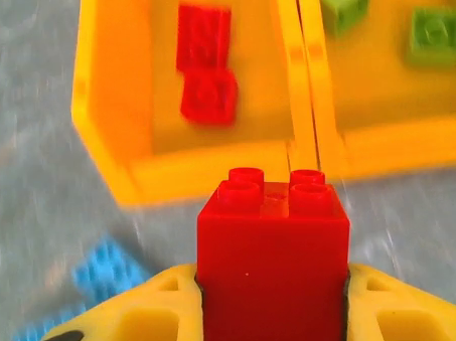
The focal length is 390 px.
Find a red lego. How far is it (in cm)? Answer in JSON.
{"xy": [271, 238], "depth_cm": 7.7}
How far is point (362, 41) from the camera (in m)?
0.28
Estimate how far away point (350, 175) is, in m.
0.22
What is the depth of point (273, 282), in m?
0.08
